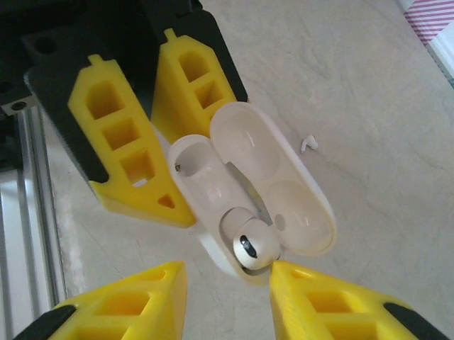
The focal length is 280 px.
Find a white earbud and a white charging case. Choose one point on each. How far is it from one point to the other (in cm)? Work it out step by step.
White earbud: at (256, 242), depth ≈ 9.2 cm
White charging case: at (248, 141), depth ≈ 9.9 cm
Difference across the image ≈ 3.4 cm
Depth difference = 9.9 − 9.2 = 0.7 cm
Total distance = √(difference across the image² + depth difference²) = √(3.4² + 0.7²) = 3.5 cm
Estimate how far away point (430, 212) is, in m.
0.426
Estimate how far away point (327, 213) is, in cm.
9.0
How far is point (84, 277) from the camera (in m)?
0.340
